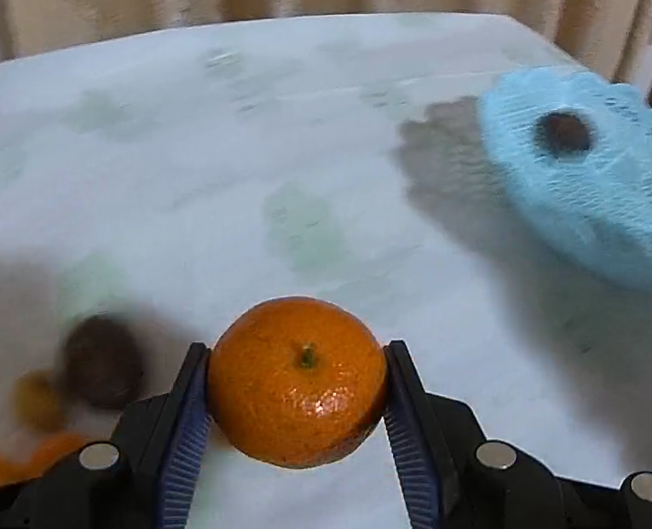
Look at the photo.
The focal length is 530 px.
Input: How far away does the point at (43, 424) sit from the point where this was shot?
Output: approximately 190 mm
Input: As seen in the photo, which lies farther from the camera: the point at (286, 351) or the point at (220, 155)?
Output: the point at (220, 155)
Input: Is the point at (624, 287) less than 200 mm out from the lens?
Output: no
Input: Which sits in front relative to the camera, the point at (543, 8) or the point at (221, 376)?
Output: the point at (221, 376)
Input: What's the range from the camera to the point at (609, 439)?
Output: approximately 217 mm
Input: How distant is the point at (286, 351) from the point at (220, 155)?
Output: approximately 262 mm
